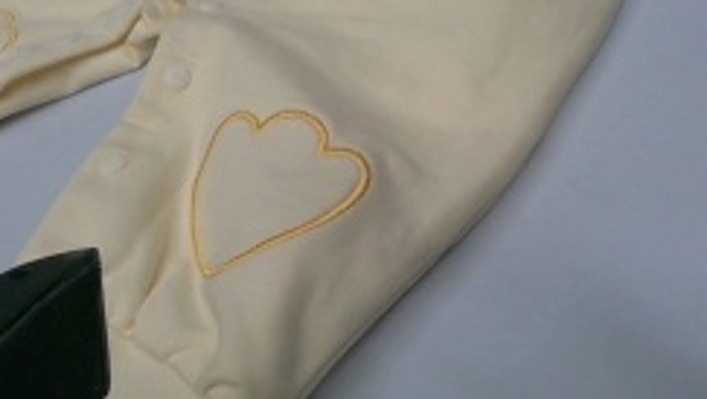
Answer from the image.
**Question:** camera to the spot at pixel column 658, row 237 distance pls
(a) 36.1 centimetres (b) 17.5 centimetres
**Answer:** (b) 17.5 centimetres

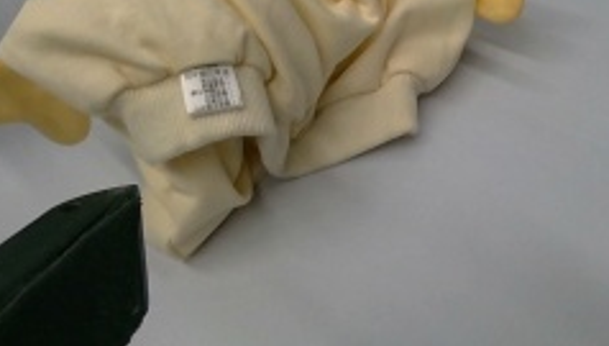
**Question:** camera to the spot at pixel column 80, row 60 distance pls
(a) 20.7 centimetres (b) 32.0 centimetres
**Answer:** (a) 20.7 centimetres

